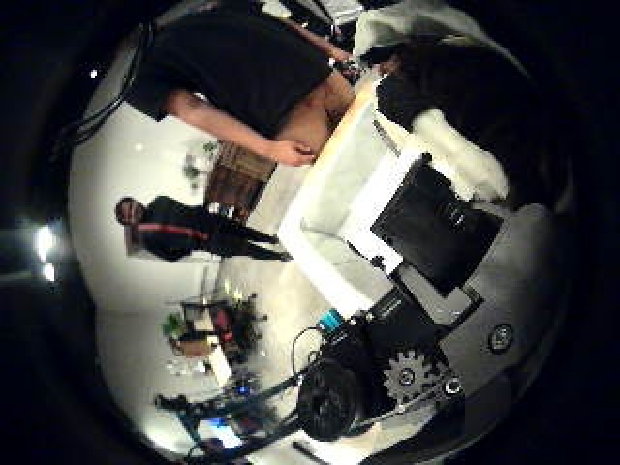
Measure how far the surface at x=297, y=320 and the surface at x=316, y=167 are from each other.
about 149.6 centimeters
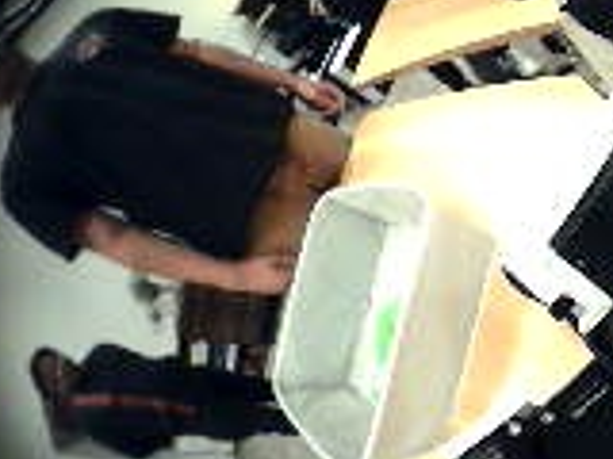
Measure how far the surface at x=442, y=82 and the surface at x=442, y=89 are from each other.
about 33.8 centimeters
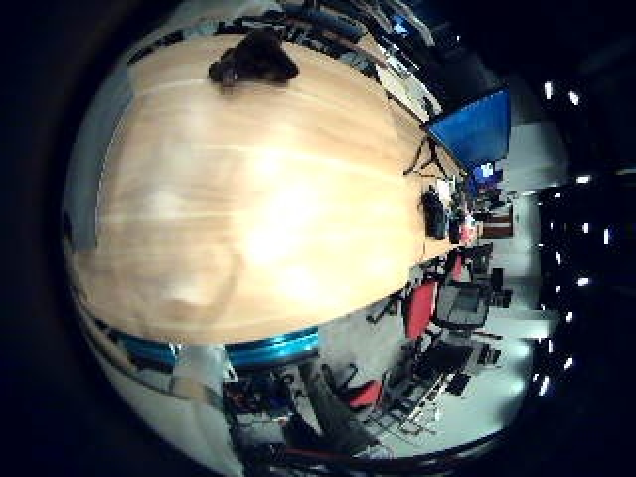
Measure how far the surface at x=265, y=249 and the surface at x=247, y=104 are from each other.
about 27.0 centimeters
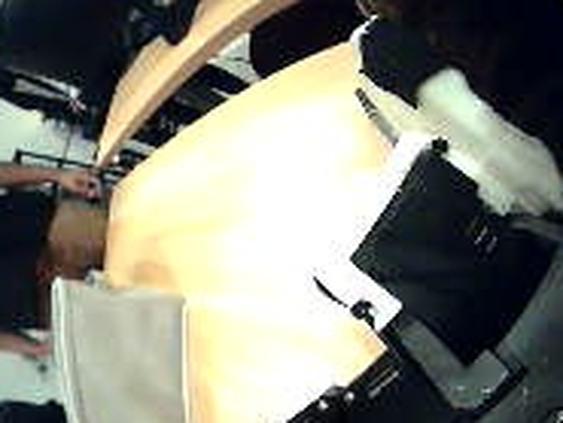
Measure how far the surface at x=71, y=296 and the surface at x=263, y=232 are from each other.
about 21.5 centimeters
